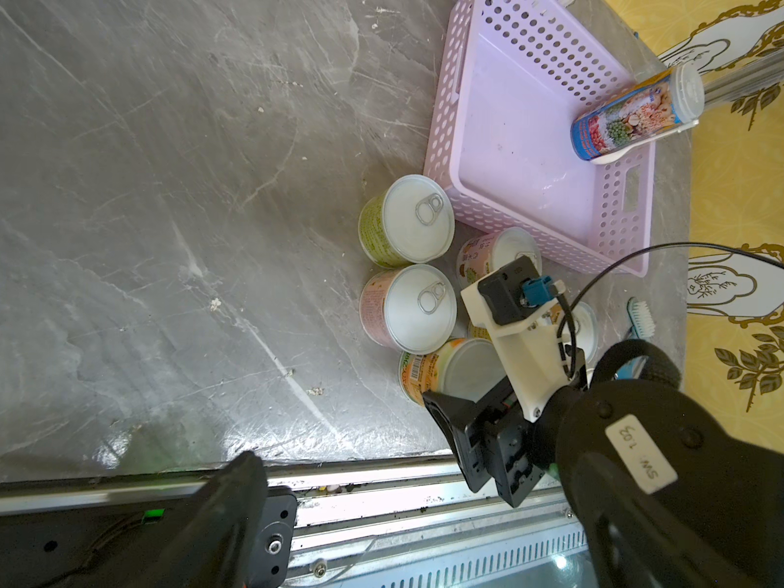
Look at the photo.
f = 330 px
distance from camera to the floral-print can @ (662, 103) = 40.7 cm
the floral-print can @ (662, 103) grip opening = 6.7 cm
